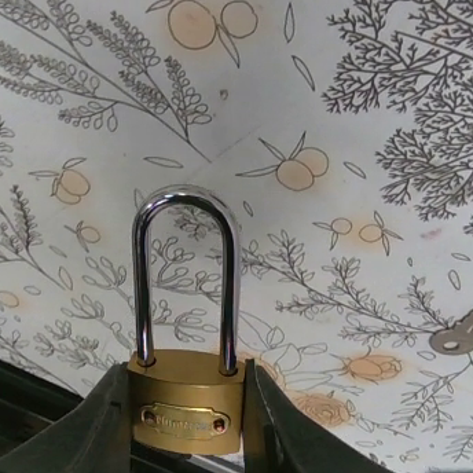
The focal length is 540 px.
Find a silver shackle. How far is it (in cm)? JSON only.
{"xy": [182, 195], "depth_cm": 11.4}
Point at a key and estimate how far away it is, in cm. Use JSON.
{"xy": [459, 340], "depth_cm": 18.6}
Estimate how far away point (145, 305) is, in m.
0.13
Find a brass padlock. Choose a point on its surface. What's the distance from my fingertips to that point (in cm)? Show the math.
Where the fingertips would meet: at (190, 375), depth ≈ 14.9 cm
Brass padlock: at (187, 395), depth ≈ 13.2 cm
Ahead = object depth - fingertip depth = 13.2 - 14.9 = -1.7 cm
Right of the fingertips ≈ -0.1 cm
Down from the fingertips ≈ 0.3 cm
Total distance = sqrt(ahead^2 + right^2 + down^2) = sqrt((-1.7)^2 + (-0.1)^2 + 0.3^2) = 1.7 cm
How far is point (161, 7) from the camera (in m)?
0.12
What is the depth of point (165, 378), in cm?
13.3
